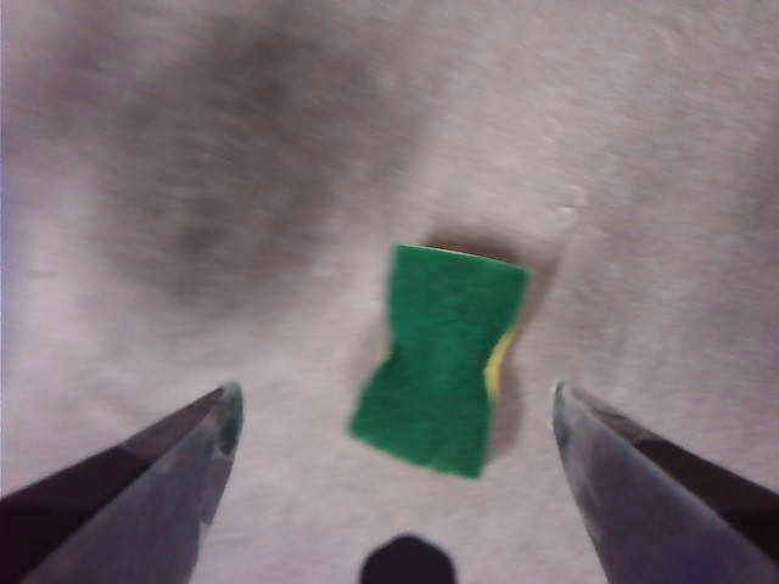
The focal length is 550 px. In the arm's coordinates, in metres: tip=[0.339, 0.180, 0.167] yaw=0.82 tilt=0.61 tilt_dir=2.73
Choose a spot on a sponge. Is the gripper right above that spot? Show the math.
Sponge: pixel (426, 406)
Where the gripper would land: (455, 398)
Offset right in the image ≈ -0.013 m
Offset up in the image ≈ -0.004 m
Image right, in the arm's axes = (cos(yaw), sin(yaw)) = (cos(0.82), sin(0.82)) = (0.682, 0.731)
Image up, in the arm's axes = (-sin(yaw), cos(yaw)) = (-0.731, 0.682)
Move = offset right × image right + offset up × image up = -0.013 × (0.682, 0.731) + (-0.004) × (-0.731, 0.682) = (-0.006, -0.012) m
New position = tip + move = (0.339, 0.180) + (-0.006, -0.012) = (0.333, 0.168) m
Length of the move = √((-0.006)² + (-0.012)²) = 0.013 m
Lined up (within 0.02 m)? 0.013 < 0.02, so yes
